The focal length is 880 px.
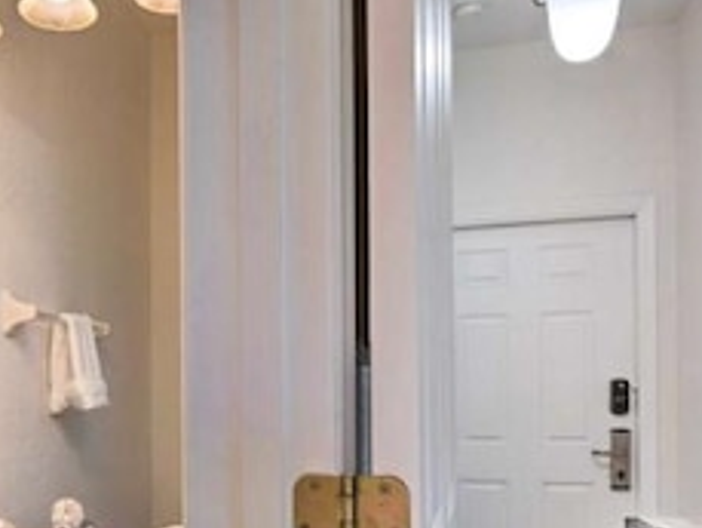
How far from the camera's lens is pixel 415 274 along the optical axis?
27.7 inches

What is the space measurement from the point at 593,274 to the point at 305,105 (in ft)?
11.2

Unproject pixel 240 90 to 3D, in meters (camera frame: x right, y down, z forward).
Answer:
(-0.09, -0.13, 0.70)

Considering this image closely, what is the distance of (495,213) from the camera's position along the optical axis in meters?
3.98

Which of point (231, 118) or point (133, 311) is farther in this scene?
point (133, 311)

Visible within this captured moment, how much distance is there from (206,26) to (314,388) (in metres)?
0.29

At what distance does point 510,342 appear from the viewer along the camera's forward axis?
3948 mm

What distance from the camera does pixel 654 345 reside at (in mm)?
3830

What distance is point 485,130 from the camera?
4033mm

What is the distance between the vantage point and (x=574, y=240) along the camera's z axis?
13.1 ft

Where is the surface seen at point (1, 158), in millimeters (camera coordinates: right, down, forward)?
(-677, -214, 1653)

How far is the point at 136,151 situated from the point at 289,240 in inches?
39.1

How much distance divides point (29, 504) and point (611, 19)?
78.0 inches

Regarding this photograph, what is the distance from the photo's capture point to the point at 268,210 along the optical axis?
0.69 m

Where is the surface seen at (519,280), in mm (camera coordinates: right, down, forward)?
(653, 96, 3989)

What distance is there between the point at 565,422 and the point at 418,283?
131 inches

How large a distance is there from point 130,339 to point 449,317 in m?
0.62

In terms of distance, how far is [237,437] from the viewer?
669 millimetres

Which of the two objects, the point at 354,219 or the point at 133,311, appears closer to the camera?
the point at 354,219

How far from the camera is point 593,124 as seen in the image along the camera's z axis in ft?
13.1
